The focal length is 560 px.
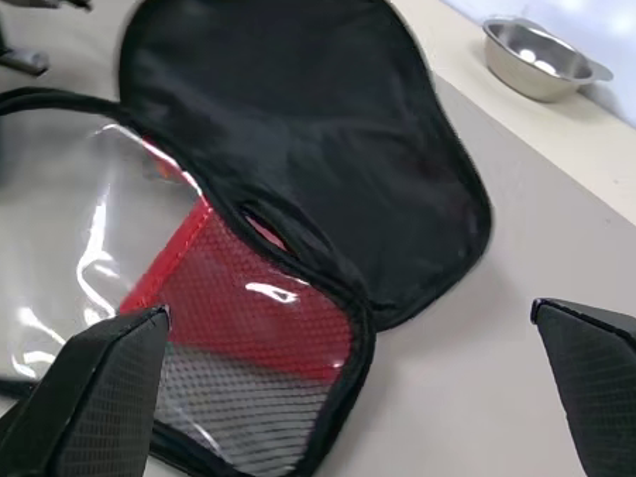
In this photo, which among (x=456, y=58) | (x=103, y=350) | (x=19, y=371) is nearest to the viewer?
(x=103, y=350)

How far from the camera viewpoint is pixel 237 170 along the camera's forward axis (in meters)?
0.338

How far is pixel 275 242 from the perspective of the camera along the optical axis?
0.287 m

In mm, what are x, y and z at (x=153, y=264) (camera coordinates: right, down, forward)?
(-83, 13, 277)

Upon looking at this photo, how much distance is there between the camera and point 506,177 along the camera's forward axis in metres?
0.490

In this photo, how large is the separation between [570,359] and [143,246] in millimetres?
244

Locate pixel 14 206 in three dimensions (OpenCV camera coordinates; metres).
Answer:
(-0.167, -0.018, 0.300)

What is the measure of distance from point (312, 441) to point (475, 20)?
0.736 metres

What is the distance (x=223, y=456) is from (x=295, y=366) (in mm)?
55

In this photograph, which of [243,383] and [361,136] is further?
[361,136]

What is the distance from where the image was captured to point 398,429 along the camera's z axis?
27.1 cm

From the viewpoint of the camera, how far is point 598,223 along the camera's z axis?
480mm

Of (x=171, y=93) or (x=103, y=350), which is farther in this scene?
(x=171, y=93)

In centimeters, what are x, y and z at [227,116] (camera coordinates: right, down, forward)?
(-5.8, -7.7, 35.6)

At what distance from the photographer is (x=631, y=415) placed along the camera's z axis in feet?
0.247

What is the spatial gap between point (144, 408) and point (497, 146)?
49.9 cm

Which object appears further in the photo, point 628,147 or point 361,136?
point 628,147

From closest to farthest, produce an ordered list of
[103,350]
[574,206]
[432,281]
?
1. [103,350]
2. [432,281]
3. [574,206]

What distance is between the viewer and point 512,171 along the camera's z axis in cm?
50.1

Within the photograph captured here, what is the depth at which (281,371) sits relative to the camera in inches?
10.34

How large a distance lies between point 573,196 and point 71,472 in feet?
1.678

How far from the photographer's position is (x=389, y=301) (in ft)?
1.039

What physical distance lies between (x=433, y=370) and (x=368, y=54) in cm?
21.7
